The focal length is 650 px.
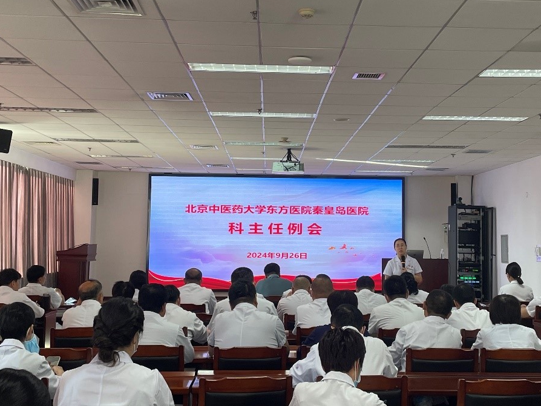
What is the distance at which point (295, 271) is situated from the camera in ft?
54.3

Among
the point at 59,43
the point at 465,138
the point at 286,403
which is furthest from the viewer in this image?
the point at 465,138

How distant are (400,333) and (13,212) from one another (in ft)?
33.6

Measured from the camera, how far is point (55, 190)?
15.6m

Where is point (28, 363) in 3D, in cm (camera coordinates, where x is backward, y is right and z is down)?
(-358, -128, 85)

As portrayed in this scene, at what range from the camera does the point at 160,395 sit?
2.78 metres

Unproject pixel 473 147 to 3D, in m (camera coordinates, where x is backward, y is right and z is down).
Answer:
(-11.53, 3.65, -0.99)

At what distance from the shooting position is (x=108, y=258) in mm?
17544

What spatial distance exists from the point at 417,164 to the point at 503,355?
10.3m

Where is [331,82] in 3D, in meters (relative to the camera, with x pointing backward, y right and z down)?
(-6.83, 0.64, -1.27)

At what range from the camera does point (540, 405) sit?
11.3ft

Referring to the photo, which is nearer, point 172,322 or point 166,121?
point 172,322

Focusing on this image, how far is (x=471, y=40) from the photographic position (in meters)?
5.21

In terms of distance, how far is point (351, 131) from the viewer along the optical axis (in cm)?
996

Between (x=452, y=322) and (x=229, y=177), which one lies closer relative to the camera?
(x=452, y=322)

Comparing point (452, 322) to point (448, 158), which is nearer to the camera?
point (452, 322)

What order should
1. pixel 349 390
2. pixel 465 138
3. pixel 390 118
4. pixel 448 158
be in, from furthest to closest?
pixel 448 158
pixel 465 138
pixel 390 118
pixel 349 390

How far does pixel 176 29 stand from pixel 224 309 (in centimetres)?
279

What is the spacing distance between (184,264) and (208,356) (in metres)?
11.7

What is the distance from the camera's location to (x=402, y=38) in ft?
17.1

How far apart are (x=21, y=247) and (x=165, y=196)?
14.0 feet

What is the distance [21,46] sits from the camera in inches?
228

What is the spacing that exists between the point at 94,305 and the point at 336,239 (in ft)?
35.0
